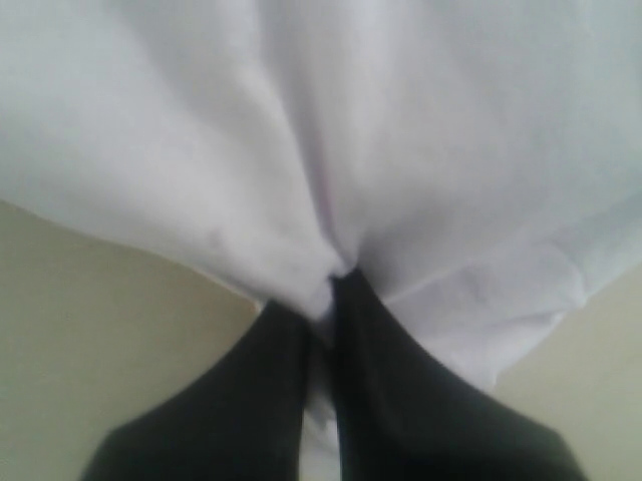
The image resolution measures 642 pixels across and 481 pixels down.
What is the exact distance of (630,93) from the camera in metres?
0.141

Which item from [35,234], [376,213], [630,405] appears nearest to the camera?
[35,234]

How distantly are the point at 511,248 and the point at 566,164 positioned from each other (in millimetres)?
28

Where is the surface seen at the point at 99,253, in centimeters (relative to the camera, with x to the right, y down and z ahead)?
(-4.8, 0.8, 10.8)

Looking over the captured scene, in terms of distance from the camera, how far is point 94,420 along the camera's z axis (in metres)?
0.118

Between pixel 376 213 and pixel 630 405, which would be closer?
pixel 376 213

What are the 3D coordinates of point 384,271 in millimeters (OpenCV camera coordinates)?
(18, 15, 135)

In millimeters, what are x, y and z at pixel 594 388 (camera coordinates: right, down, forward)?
(88, 55, 160)

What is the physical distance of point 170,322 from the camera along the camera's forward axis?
0.115 m

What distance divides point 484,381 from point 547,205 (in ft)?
0.181

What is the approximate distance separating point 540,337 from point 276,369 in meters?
0.100

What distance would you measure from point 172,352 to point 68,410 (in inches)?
1.05

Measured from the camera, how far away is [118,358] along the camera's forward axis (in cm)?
11.4

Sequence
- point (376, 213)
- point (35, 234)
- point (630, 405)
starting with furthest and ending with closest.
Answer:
point (630, 405)
point (376, 213)
point (35, 234)

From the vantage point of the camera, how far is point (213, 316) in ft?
0.389

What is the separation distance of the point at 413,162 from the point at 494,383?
0.072 meters

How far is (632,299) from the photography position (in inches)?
6.01

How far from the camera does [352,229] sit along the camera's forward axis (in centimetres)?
13.2

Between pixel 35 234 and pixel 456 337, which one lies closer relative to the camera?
pixel 35 234

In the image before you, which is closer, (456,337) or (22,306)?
(22,306)

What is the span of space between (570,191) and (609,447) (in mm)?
94

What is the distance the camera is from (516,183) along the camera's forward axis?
142 mm

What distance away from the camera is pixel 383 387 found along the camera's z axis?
0.074 m
